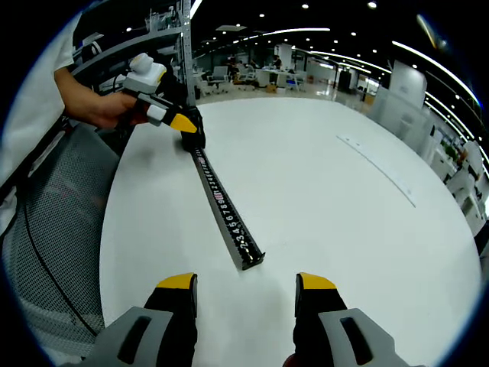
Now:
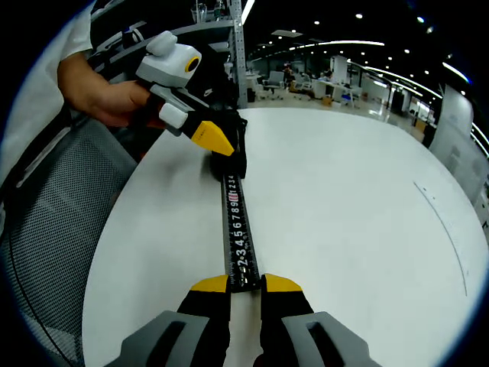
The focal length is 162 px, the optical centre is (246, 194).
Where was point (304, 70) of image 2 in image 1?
[248, 61]
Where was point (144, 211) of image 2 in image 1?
[140, 179]
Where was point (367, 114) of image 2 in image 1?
[314, 95]
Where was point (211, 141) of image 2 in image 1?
[184, 122]
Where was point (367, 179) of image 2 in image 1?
[294, 135]
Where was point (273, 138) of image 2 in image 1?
[222, 121]
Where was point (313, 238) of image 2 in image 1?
[256, 166]
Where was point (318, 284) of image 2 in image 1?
[264, 186]
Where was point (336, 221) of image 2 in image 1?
[270, 157]
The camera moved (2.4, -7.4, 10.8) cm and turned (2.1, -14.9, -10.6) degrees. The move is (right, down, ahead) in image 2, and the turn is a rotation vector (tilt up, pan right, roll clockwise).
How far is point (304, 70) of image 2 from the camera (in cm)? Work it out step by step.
Match in image 1: (248, 61)
Lens distortion: too large to triangulate
Estimated depth ≈ 412.8 cm
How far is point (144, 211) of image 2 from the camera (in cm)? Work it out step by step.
Match in image 1: (140, 179)
Lens distortion: too large to triangulate
Estimated depth ≈ 20.1 cm
